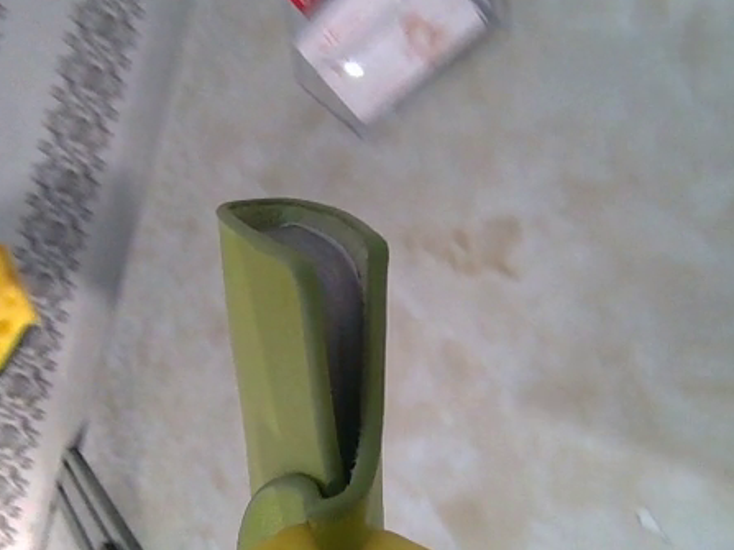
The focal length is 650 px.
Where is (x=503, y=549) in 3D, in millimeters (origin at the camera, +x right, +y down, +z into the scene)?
(52, 104, 241)

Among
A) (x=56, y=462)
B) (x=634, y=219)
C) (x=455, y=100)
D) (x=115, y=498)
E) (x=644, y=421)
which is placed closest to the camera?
(x=644, y=421)

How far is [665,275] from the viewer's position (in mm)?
220

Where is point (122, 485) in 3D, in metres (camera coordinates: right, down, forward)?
(-0.225, 0.193, 0.569)

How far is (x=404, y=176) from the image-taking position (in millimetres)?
344

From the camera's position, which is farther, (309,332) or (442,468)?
(442,468)

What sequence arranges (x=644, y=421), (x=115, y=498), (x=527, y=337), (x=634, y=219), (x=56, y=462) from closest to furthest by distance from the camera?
(x=644, y=421) → (x=634, y=219) → (x=527, y=337) → (x=115, y=498) → (x=56, y=462)

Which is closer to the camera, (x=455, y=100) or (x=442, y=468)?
(x=442, y=468)

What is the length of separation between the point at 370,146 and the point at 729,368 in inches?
9.09

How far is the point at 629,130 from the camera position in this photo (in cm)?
24.5

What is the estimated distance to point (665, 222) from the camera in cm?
22.5

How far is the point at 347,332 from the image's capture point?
0.095 metres

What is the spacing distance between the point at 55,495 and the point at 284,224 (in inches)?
29.87

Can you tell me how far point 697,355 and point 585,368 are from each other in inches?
1.54

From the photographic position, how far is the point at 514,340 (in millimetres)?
262

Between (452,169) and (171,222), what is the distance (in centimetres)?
37.4

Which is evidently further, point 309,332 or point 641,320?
point 641,320

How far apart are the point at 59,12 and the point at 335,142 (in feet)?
1.544

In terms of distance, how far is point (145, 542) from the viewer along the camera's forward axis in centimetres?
49.7

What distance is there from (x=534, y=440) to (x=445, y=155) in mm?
147

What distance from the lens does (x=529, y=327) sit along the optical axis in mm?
258

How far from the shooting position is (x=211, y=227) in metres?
0.533

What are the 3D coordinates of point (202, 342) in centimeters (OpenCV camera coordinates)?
(-12.9, 5.3, 49.8)
